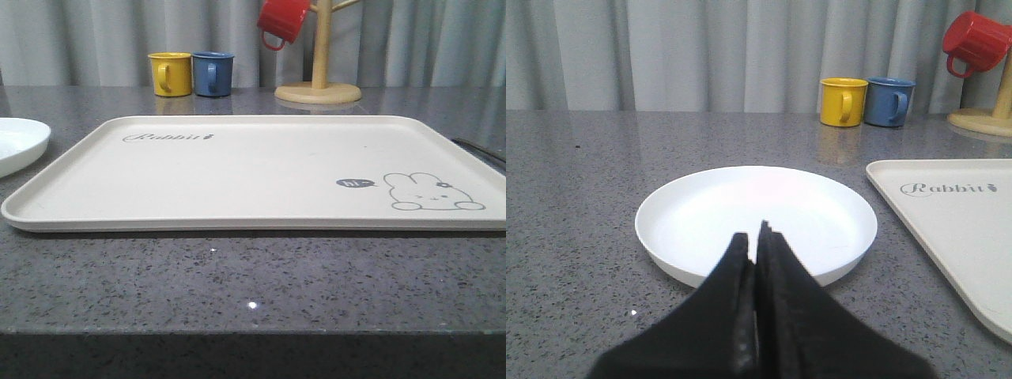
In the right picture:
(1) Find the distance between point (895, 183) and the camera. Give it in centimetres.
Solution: The depth is 40.4 centimetres.
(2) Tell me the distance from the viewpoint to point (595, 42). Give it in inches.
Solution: It's about 25.6 inches away.
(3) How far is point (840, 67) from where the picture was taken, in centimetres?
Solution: 69.3 centimetres from the camera.
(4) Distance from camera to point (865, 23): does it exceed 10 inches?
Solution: Yes.
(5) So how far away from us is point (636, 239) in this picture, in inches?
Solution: About 11.8 inches from the camera.
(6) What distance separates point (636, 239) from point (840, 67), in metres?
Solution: Approximately 0.518 metres.
